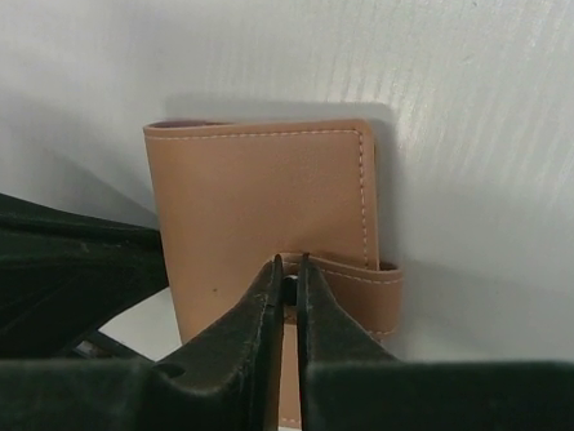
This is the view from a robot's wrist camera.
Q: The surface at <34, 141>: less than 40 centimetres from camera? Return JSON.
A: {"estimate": true}
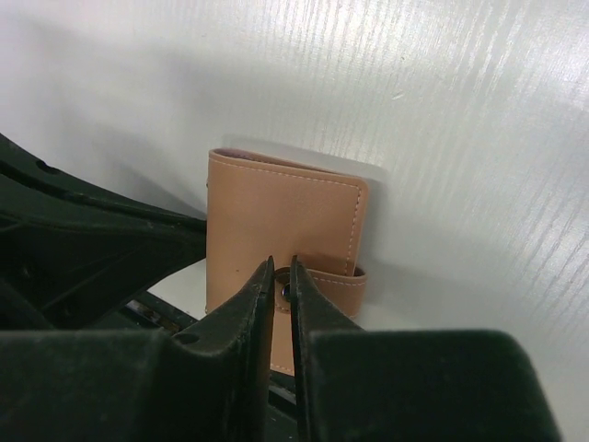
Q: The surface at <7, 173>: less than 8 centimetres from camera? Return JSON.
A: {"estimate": false}
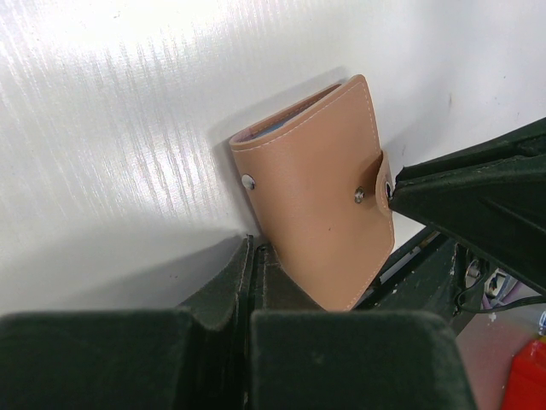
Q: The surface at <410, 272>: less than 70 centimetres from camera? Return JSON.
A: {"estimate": true}
